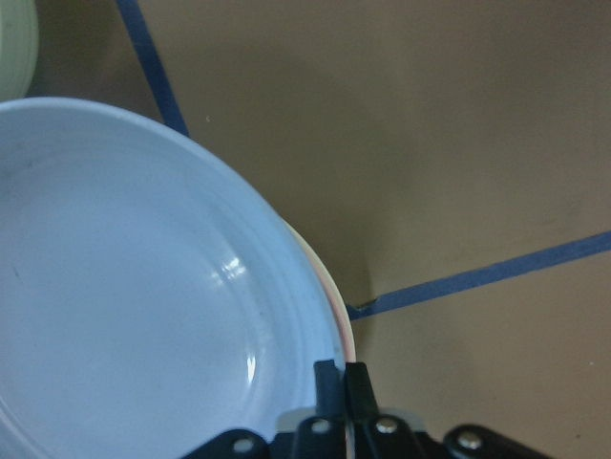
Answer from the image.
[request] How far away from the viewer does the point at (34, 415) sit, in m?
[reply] Approximately 0.195 m.
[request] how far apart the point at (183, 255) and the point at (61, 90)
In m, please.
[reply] Approximately 0.119 m.
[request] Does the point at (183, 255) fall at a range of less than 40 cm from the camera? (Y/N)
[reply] Y.
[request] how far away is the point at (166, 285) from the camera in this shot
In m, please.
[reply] Approximately 0.185 m.
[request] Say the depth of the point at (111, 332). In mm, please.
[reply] Approximately 189 mm.
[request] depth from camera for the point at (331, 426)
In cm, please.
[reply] Approximately 11.3 cm.
